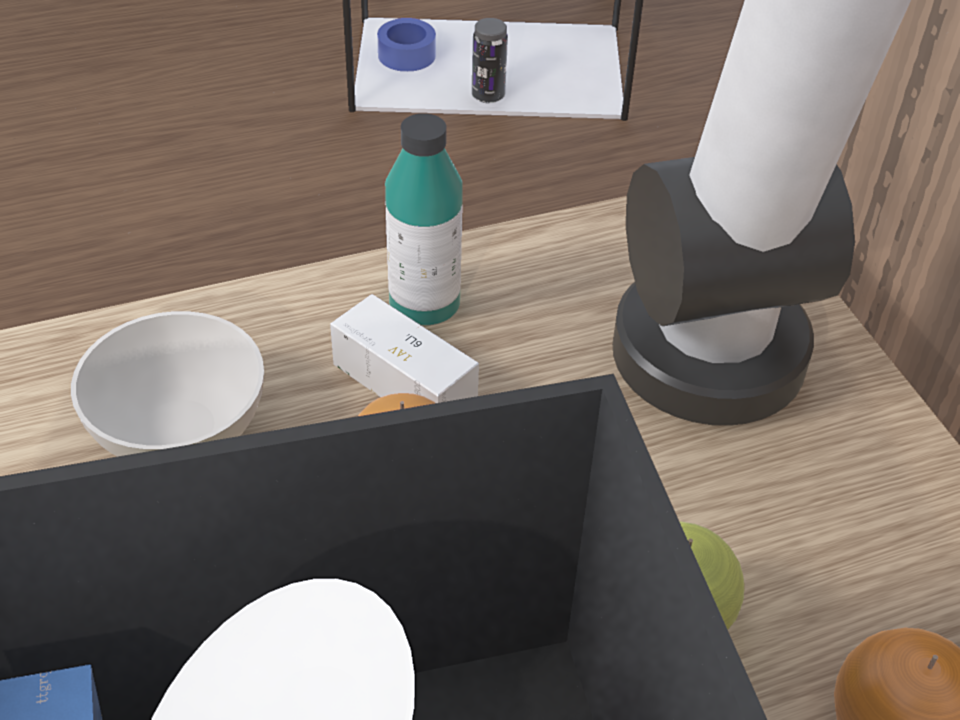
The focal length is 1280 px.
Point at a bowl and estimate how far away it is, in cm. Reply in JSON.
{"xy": [168, 383], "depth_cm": 87.2}
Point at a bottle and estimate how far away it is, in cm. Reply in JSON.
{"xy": [424, 224], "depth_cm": 86.2}
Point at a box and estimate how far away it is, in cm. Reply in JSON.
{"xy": [399, 355], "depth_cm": 85.0}
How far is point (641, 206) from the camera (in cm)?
83.2
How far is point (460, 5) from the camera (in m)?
2.62
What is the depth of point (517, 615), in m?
0.71
